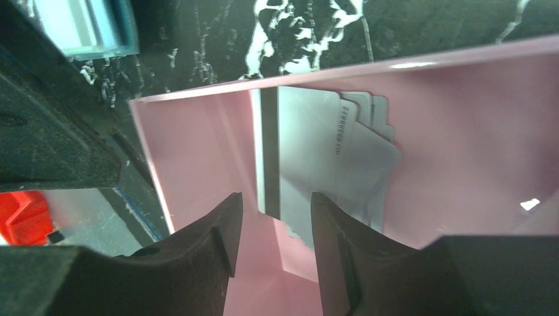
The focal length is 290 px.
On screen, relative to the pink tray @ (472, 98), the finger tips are lower.
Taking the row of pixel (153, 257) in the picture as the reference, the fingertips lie above it.
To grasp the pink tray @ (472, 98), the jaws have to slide right.
